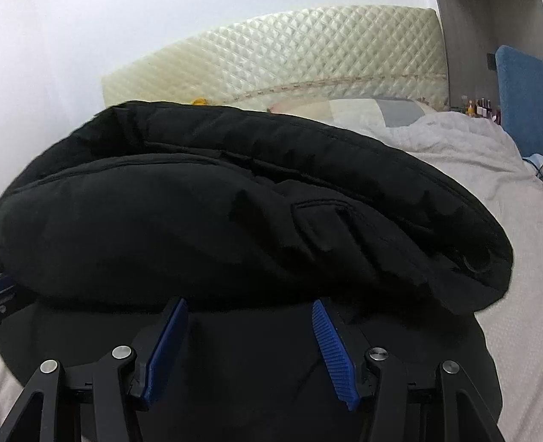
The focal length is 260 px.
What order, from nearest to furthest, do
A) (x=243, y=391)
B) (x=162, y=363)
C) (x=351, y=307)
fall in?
1. (x=162, y=363)
2. (x=243, y=391)
3. (x=351, y=307)

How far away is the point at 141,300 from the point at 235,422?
0.078m

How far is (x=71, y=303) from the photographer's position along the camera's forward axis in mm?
119

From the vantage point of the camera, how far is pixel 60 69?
42.09 inches

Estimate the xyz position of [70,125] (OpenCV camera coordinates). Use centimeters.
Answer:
(-135.4, -68.2, 131.5)

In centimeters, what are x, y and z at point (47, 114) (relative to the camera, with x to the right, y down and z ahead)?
(-140.4, -71.5, 111.1)

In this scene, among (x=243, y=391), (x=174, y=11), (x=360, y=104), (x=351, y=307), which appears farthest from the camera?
(x=174, y=11)

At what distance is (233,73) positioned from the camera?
1.030 metres

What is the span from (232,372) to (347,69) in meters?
1.158

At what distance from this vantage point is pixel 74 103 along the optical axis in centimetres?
122.2

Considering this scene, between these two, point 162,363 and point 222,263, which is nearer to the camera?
point 162,363

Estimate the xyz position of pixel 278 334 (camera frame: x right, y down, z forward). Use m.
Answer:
(0.004, 0.055, 0.119)

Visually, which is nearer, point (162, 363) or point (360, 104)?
point (162, 363)

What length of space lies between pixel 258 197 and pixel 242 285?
4.2 centimetres

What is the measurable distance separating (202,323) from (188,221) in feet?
0.177

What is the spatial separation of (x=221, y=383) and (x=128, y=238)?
8.2 cm

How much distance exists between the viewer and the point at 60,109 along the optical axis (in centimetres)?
121.8

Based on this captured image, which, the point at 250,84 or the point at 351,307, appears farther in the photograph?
the point at 250,84

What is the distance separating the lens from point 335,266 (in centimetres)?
11.4

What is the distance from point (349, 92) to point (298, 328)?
3.672 ft

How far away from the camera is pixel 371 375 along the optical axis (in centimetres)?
6.7

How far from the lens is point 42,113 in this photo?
3.485 feet

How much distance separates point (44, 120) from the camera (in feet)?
3.593
